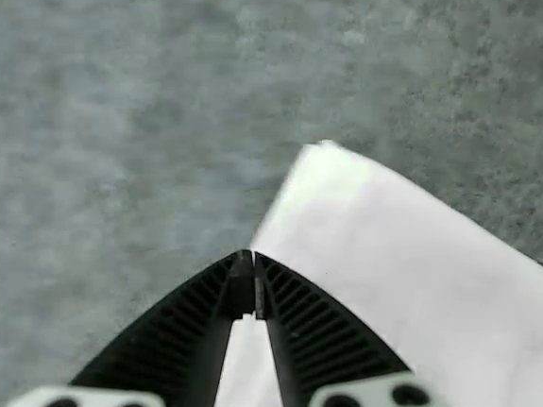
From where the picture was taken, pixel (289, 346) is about 9.0 centimetres away.
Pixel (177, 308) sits 10.1 centimetres from the camera.
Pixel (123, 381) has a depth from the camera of 8.1 centimetres.
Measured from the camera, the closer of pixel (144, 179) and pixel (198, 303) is pixel (198, 303).
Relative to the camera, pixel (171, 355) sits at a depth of 8.8 centimetres.
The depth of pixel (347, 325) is 9.5 centimetres.
